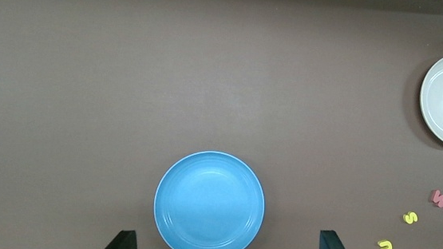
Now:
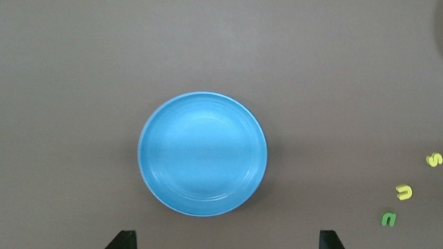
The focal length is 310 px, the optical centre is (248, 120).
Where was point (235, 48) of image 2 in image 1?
[241, 116]
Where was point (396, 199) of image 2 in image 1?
out of view
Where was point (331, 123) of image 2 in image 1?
[320, 182]
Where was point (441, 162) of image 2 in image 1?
[415, 220]
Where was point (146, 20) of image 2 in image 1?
[170, 91]
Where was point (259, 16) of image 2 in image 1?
[261, 91]
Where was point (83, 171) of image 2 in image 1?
[103, 216]
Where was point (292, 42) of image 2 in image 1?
[287, 113]
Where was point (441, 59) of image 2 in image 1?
[410, 131]
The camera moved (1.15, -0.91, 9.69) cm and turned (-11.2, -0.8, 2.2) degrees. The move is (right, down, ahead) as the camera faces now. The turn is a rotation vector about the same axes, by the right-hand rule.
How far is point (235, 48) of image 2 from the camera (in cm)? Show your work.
In image 1: (241, 116)
Lens distortion: small
Without the rotation = (241, 116) rotated by (11.2, 0.8, -2.2) degrees = (244, 55)
Parallax in x = 244 - 235 = 9 px, too small to triangulate
Depth by eye ~ 48.9 cm
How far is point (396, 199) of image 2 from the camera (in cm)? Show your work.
In image 1: out of view, so can't triangulate
Depth by eye ~ 54.2 cm
